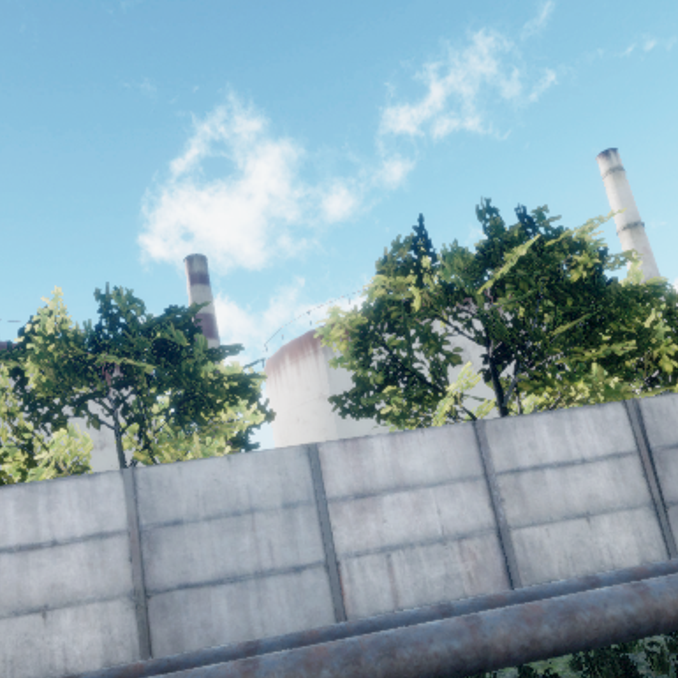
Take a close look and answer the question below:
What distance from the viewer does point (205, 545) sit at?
8089 millimetres

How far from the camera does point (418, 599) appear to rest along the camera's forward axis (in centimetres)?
854

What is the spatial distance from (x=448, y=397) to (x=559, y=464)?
316 cm

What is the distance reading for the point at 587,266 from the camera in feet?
38.3

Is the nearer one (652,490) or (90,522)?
(90,522)

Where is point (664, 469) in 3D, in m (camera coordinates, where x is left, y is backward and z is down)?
(-5.59, -10.15, 2.34)

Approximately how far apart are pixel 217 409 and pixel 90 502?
5356 mm

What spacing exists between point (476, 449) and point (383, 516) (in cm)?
200

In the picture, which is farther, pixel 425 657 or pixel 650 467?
pixel 650 467

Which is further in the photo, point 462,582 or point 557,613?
point 462,582

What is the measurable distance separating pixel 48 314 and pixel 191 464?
6.66m

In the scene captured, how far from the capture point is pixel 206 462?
8.52 m

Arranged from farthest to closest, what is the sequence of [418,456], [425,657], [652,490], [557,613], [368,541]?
[652,490] > [418,456] > [368,541] > [557,613] > [425,657]

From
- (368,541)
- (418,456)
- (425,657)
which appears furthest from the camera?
(418,456)

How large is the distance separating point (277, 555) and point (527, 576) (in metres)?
4.09

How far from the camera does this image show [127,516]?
26.1ft

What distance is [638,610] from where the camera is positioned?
6.13 metres

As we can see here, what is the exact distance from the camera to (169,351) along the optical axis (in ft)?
42.4

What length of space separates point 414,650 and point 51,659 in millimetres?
5225

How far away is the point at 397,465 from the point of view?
9200 mm

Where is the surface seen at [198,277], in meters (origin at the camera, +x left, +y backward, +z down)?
(18.61, -73.28, -7.58)

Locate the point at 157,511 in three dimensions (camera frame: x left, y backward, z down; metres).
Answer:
(2.77, -8.10, 2.65)

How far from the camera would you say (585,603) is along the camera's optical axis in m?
6.12
